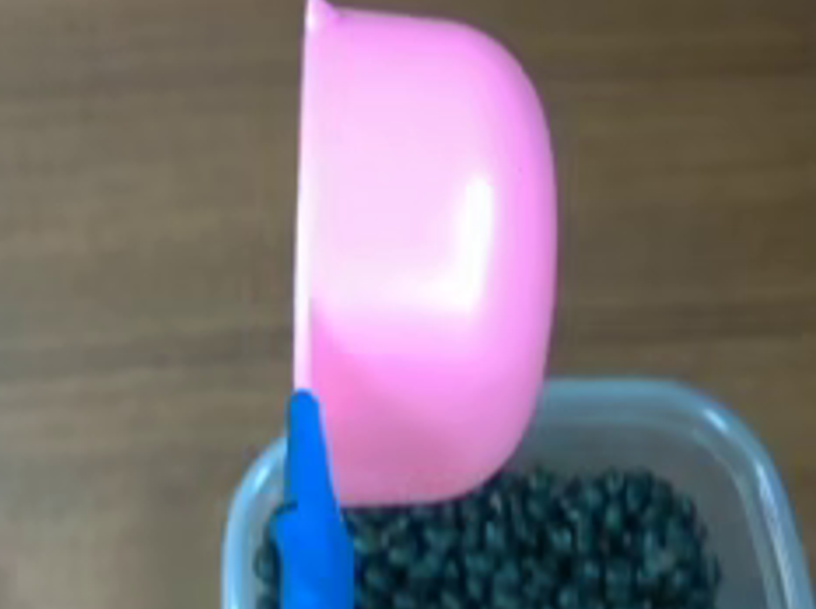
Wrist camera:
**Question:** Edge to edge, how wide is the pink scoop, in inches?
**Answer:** Looks like 1.2 in.

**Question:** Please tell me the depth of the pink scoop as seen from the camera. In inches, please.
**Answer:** Roughly 5.1 in.

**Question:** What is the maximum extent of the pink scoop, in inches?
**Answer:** close to 2.4 in

